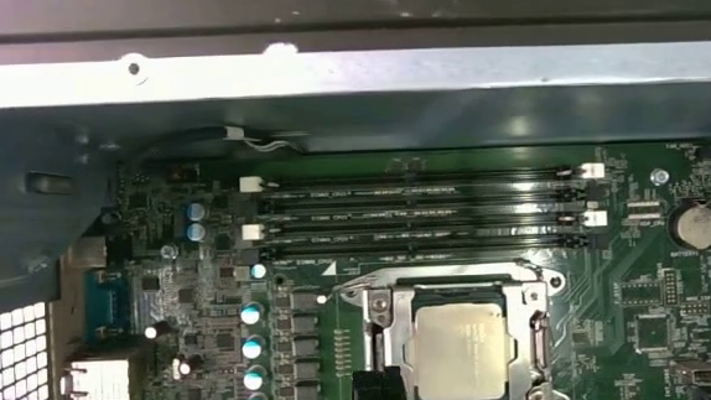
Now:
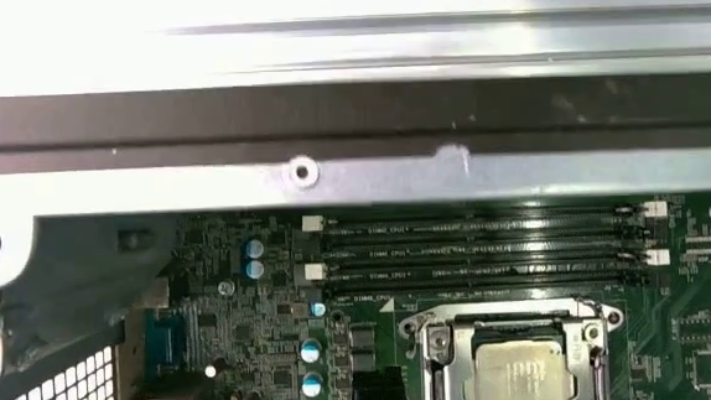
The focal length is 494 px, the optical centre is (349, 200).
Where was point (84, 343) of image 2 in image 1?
[9, 293]
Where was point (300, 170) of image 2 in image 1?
[132, 67]
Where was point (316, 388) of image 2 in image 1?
[256, 349]
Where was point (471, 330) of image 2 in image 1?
[411, 292]
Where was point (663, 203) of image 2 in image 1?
[601, 165]
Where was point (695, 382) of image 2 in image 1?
[637, 345]
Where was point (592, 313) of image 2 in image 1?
[534, 277]
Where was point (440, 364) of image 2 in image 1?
[381, 327]
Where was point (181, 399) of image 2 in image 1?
[118, 357]
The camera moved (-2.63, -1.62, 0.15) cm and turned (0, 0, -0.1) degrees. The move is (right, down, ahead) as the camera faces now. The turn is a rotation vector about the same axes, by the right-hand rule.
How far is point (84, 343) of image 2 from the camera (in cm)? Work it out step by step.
In image 1: (9, 293)
Lens distortion: small
Corrected for the turn = (9, 293) rotated by (0, 0, 0.1) degrees = (9, 292)
Parallax in x = 9 - 84 = -75 px
Pixels from centre = 9 - 349 = -340 px
Depth = (focal length × move right - pixels from centre × move ahead) / parallax = (494 × (-2.63) - (-340) × 0.15) / (-75) = (-1299.22 - (-51)) / (-75) = -1248.22 / (-75) = 16.6 cm
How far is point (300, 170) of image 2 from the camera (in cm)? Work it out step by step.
In image 1: (132, 67)
Lens distortion: small
Corrected for the turn = (132, 67) rotated by (0, 0, 0.1) degrees = (132, 67)
Parallax in x = 132 - 300 = -168 px
Pixels from centre = 132 - 349 = -217 px
Depth = (focal length × move right - pixels from centre × move ahead) / parallax = (494 × (-2.63) - (-217) × 0.15) / (-168) = (-1299.22 - (-32.55)) / (-168) = -1266.67 / (-168) = 7.5 cm
